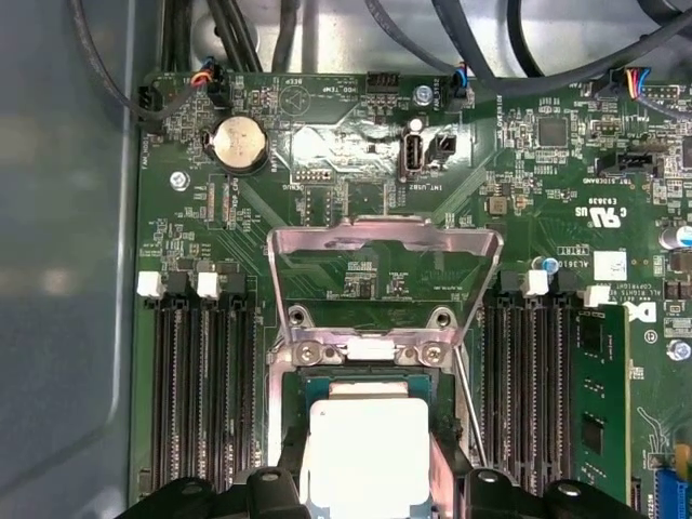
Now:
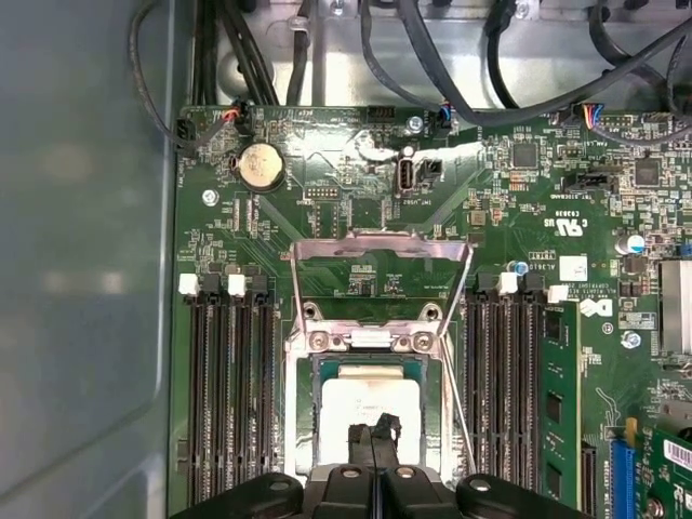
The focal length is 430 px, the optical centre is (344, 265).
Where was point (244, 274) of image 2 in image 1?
[219, 272]
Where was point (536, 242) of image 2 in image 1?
[566, 235]
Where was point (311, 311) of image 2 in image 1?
[300, 317]
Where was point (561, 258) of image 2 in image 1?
[596, 254]
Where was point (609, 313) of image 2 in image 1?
[652, 318]
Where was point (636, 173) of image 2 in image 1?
[683, 153]
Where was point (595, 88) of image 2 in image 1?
[637, 51]
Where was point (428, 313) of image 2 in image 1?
[439, 318]
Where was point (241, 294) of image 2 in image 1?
[214, 296]
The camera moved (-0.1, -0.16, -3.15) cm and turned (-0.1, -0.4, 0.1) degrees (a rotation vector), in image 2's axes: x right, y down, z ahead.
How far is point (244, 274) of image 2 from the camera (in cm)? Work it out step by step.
In image 1: (219, 272)
Lens distortion: small
Corrected for the turn = (219, 272) rotated by (0.1, 0.4, -0.1) degrees = (222, 271)
Shift in x = 222 − 244 = -22 px
Pixels from centre = 222 − 344 = -122 px
Depth = (focal length × move right − pixels from centre × move ahead) ÷ shift = (430 × (-0.1) − (-122) × (-3.15)) ÷ (-22) = (-43 − 384.3) ÷ (-22) = -427.3 ÷ (-22) = 19.4 cm
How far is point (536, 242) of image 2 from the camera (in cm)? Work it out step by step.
In image 1: (566, 235)
Lens distortion: small
Corrected for the turn = (566, 235) rotated by (0.1, 0.4, -0.1) degrees = (570, 234)
Shift in x = 570 − 536 = 34 px
Pixels from centre = 570 − 344 = 226 px
Depth = (focal length × move right − pixels from centre × move ahead) ÷ shift = (430 × (-0.1) − 226 × (-3.15)) ÷ 34 = (-43 − (-711.9)) ÷ 34 = 668.9 ÷ 34 = 19.7 cm
